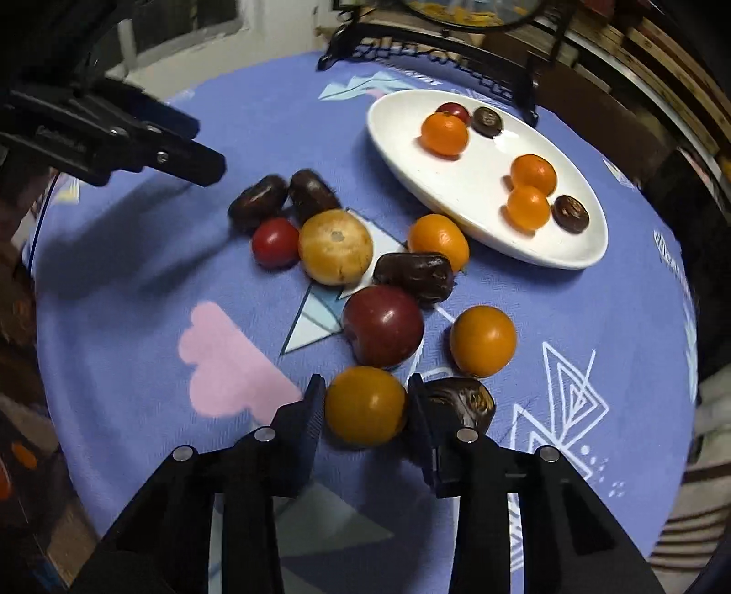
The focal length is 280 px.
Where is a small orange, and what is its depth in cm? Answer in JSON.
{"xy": [432, 234], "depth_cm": 15.4}
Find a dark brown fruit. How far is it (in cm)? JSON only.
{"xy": [425, 277], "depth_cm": 13.1}
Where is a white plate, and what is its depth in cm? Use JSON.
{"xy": [468, 188], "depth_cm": 21.0}
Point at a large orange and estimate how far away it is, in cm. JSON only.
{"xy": [529, 170], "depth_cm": 19.3}
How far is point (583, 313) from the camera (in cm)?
17.9
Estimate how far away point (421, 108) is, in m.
0.249
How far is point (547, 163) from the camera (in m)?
0.189
